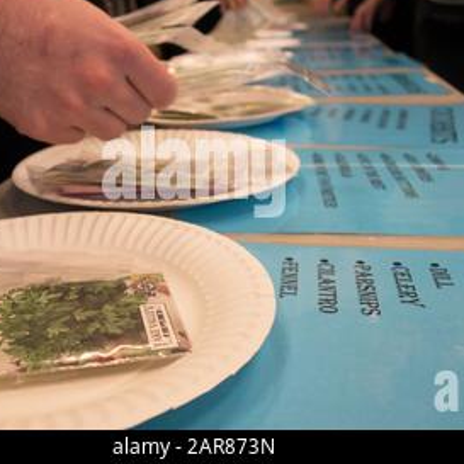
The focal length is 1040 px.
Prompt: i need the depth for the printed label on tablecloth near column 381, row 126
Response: Approximately 90.2 centimetres.

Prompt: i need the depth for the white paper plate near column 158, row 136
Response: Approximately 83.7 centimetres.

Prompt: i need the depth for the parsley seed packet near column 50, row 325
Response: Approximately 53.3 centimetres.

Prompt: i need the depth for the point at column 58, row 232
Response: Approximately 64.6 centimetres.

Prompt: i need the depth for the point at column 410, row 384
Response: Approximately 51.0 centimetres.

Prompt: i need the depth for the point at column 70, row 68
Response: Approximately 61.5 centimetres.

